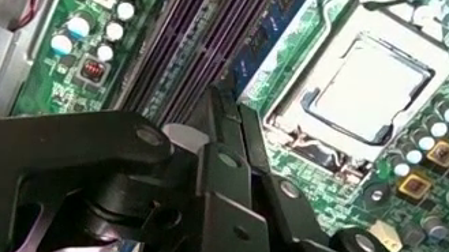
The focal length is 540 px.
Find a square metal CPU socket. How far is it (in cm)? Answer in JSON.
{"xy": [366, 81], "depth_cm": 20.5}
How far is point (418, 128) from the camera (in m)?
0.219
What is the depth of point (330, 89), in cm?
20.8
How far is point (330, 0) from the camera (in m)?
0.193
